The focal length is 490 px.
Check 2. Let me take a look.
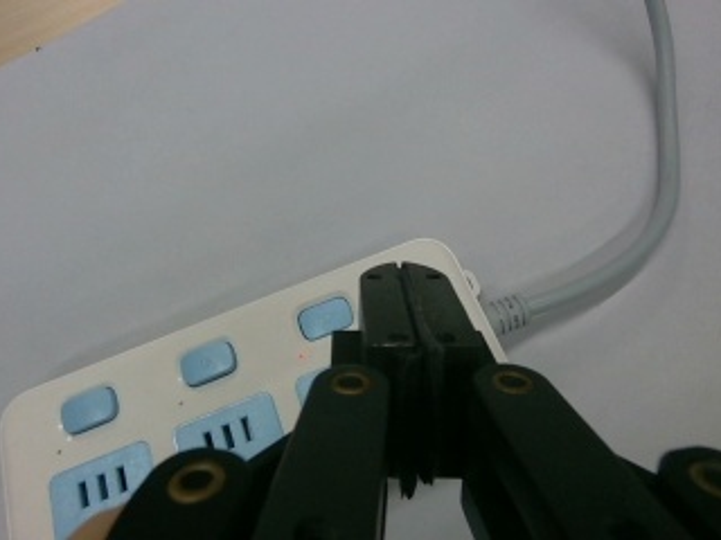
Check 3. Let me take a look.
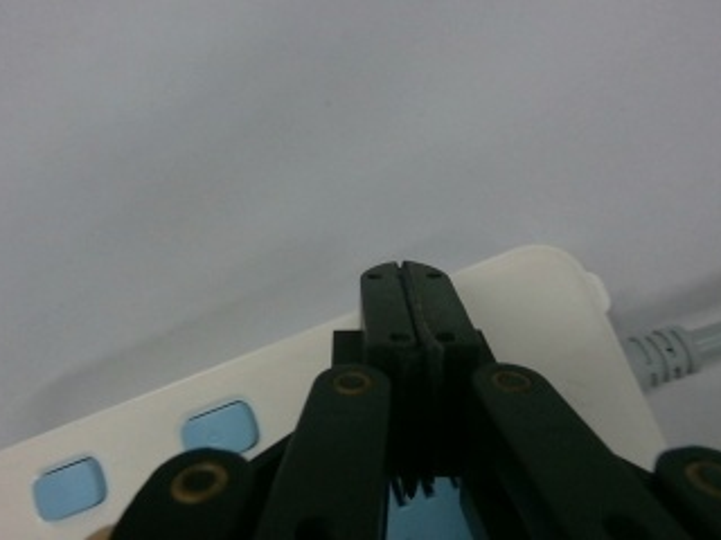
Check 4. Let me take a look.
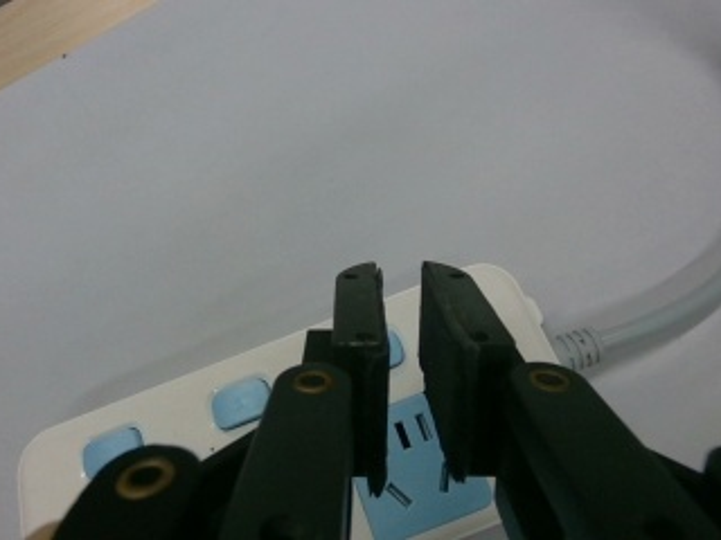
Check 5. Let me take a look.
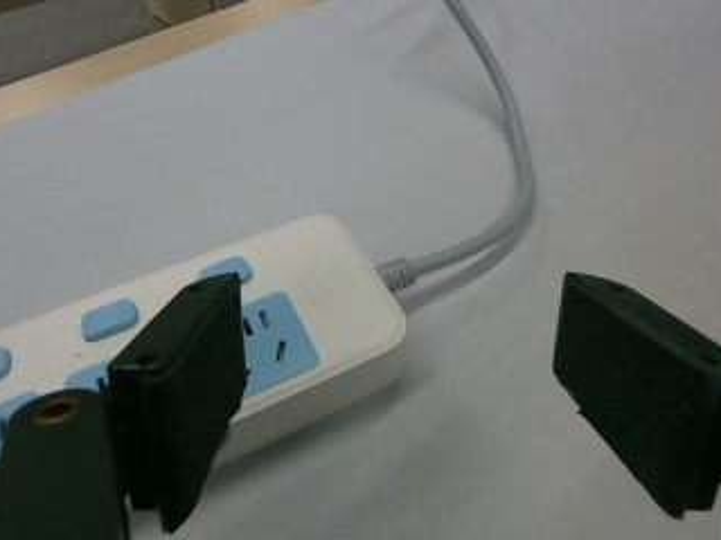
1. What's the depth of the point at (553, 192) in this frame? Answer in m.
About 0.253 m
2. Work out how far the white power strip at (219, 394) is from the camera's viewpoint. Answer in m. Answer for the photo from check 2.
About 0.161 m
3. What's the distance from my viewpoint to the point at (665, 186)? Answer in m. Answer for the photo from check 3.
About 0.137 m
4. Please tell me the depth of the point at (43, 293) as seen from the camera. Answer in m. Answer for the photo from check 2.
About 0.212 m
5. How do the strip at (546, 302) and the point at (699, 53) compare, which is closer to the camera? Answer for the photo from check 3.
The strip at (546, 302)
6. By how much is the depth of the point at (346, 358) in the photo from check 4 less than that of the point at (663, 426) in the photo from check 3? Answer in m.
0.052 m
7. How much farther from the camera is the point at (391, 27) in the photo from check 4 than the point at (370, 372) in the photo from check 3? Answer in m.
0.165 m
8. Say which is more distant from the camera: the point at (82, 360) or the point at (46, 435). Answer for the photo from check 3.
The point at (82, 360)
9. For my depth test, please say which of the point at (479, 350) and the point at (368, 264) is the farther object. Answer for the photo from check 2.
The point at (368, 264)
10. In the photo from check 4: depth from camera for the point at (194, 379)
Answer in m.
About 0.153 m
